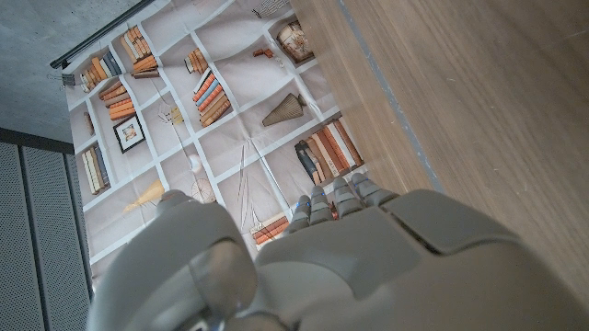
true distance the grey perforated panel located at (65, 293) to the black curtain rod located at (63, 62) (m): 1.034
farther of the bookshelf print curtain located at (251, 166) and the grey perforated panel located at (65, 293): grey perforated panel
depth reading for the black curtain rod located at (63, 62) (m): 0.810
